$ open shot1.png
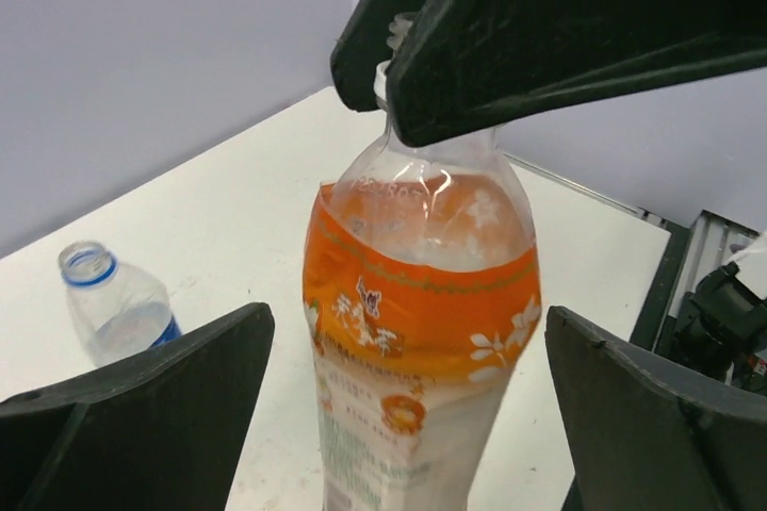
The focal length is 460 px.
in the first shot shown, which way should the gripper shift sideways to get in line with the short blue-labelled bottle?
left

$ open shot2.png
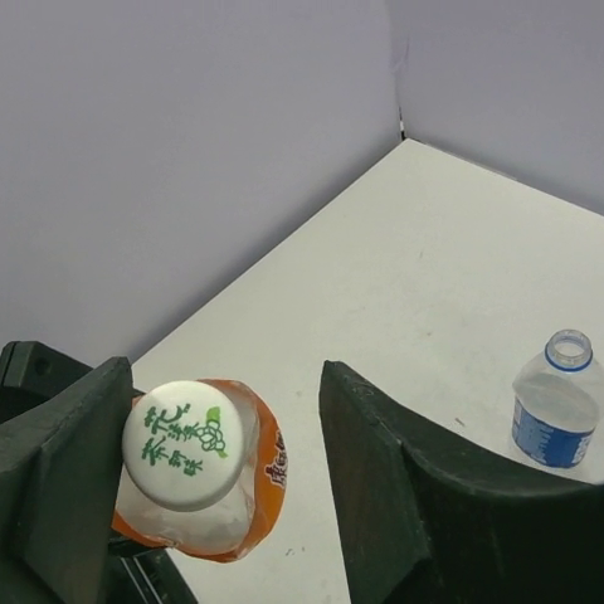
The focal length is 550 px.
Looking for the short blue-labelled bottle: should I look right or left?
right

